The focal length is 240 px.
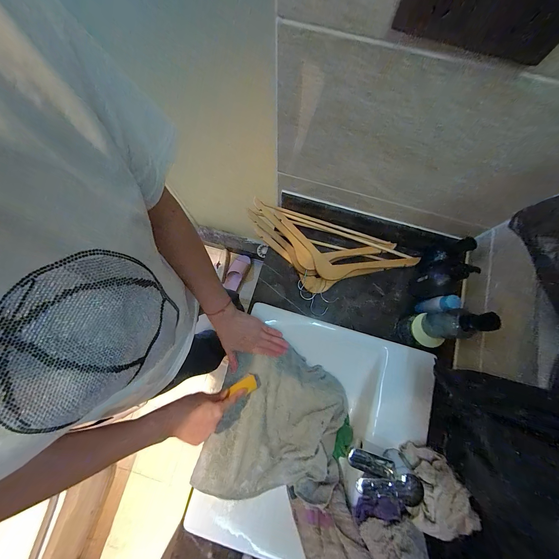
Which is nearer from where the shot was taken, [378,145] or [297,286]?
[378,145]

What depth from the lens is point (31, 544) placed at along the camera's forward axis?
2.854 ft

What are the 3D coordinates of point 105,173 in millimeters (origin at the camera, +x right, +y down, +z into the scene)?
(-141, -86, 198)

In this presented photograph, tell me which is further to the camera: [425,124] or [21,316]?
[425,124]

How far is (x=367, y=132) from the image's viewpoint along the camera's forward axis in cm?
40.6

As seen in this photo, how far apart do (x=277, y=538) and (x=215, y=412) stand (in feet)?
0.926

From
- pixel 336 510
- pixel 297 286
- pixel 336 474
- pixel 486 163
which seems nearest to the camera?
pixel 486 163

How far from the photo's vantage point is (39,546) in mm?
870

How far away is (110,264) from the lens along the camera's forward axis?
0.192m

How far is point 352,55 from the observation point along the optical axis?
0.305 m

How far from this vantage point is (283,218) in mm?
712

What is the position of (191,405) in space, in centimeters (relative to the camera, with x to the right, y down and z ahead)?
(-14.7, 21.0, 40.8)

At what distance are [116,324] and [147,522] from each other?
4.747ft

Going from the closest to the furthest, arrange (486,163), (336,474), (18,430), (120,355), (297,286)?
(18,430) → (120,355) → (486,163) → (336,474) → (297,286)

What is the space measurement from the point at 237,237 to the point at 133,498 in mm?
1277

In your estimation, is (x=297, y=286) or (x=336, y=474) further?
(x=297, y=286)

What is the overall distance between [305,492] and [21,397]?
0.547 meters

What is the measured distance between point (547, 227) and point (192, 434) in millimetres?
557

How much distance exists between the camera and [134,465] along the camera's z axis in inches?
44.56

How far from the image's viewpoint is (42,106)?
0.158 meters

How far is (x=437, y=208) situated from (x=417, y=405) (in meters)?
0.414

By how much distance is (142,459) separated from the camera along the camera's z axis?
1.157m

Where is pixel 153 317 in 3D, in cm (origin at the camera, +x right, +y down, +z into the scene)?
(-13.0, 4.0, 25.3)
